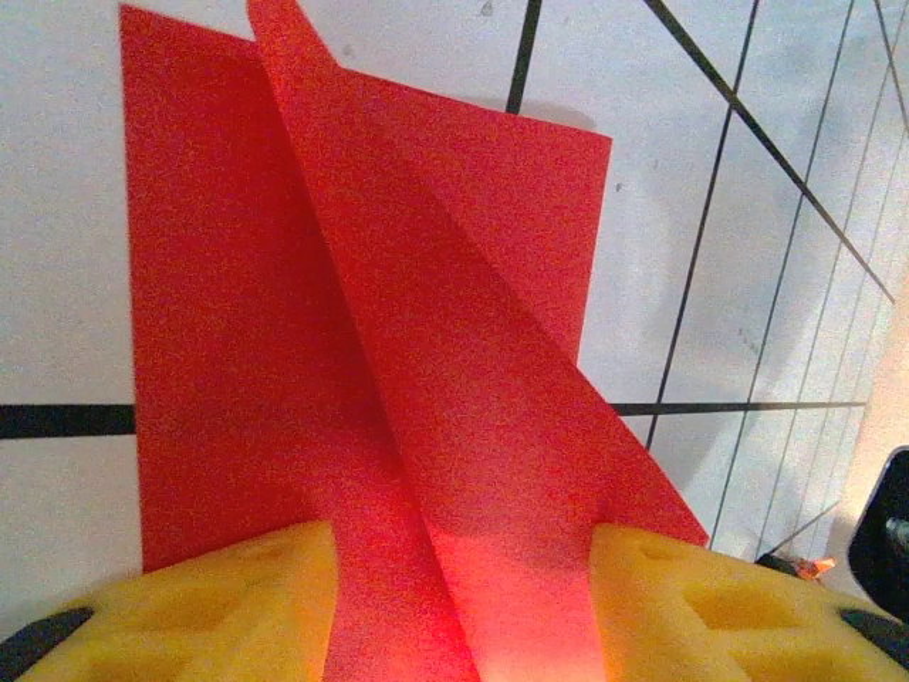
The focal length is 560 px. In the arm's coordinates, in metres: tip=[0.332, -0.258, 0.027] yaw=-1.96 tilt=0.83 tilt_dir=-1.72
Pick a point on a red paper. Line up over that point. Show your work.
Red paper: pixel (222, 358)
Where the gripper would land: (426, 528)
Error right in the image ≈ -0.029 m
Error up in the image ≈ 0.037 m
Image right, in the arm's axes = (cos(yaw), sin(yaw)) = (cos(-1.96), sin(-1.96)) = (-0.379, -0.925)
Image up, in the arm's axes = (-sin(yaw), cos(yaw)) = (0.925, -0.379)
Move = error right * image right + error up * image up = -0.029 * (-0.379, -0.925) + 0.037 * (0.925, -0.379) = (0.045, 0.013) m
New position = tip + move = (0.332, -0.258) + (0.045, 0.013) = (0.377, -0.245) m
Length of the move = sqrt(0.045^2 + 0.013^2) = 0.047 m
Lined up before the move (within 0.02 m)? 0.047 >= 0.02, so no
